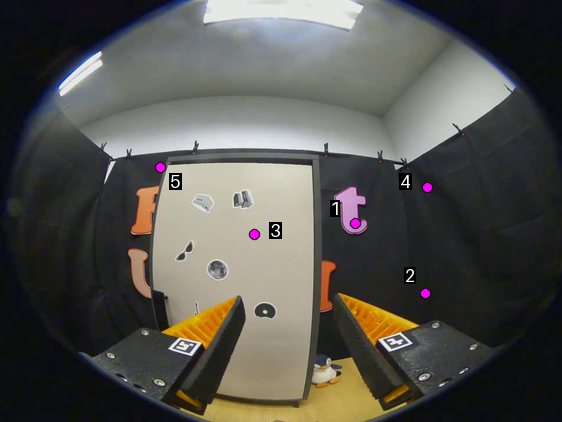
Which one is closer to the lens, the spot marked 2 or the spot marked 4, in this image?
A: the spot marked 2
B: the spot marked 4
A: the spot marked 2
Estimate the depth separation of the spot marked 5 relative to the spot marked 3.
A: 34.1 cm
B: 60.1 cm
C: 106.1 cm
B: 60.1 cm
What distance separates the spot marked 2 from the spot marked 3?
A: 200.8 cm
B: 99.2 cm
B: 99.2 cm
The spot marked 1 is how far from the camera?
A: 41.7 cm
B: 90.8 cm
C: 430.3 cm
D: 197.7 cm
B: 90.8 cm
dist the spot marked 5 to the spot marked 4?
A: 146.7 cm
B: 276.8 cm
A: 146.7 cm
